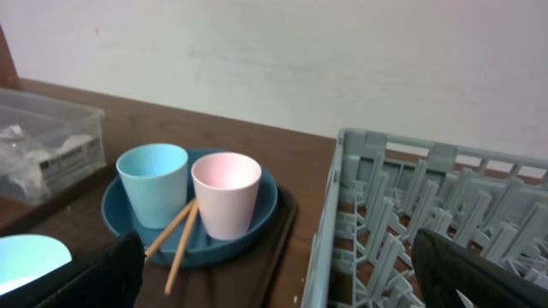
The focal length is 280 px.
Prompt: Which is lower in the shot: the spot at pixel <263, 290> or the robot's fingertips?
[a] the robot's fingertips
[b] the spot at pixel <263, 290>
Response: [b] the spot at pixel <263, 290>

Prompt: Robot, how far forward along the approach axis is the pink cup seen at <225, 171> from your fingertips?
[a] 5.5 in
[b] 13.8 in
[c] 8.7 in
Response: [c] 8.7 in

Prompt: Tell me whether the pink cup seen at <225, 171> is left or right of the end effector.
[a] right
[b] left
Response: [b] left

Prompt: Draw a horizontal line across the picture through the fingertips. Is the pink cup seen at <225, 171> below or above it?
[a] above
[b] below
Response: [a] above

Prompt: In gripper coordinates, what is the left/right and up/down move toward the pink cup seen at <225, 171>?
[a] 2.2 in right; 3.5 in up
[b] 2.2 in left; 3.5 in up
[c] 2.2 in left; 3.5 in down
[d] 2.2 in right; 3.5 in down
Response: [c] 2.2 in left; 3.5 in down

